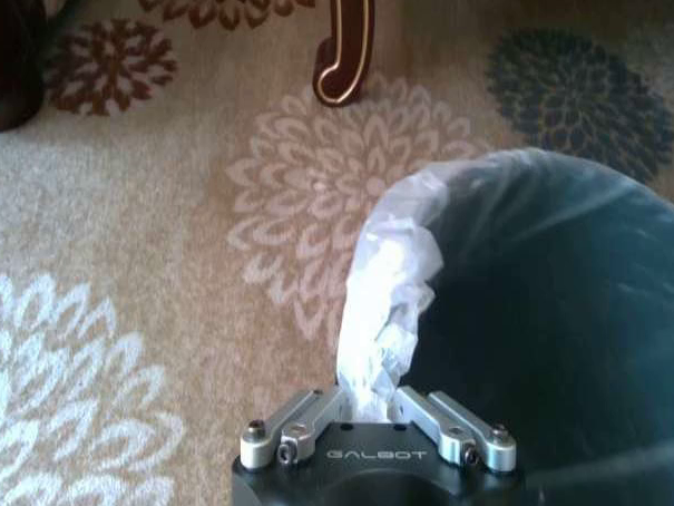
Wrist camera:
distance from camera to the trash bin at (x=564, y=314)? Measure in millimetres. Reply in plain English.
In this image, the depth of the trash bin at (x=564, y=314) is roughly 233 millimeters.
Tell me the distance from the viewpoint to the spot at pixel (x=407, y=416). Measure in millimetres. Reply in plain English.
The spot at pixel (x=407, y=416) has a depth from the camera of 147 millimeters.
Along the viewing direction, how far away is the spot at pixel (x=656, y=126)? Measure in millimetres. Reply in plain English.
Relative to the camera, the spot at pixel (x=656, y=126) sits at a depth of 699 millimeters.
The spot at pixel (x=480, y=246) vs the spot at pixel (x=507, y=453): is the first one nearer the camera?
No
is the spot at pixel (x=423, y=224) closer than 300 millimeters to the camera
Yes
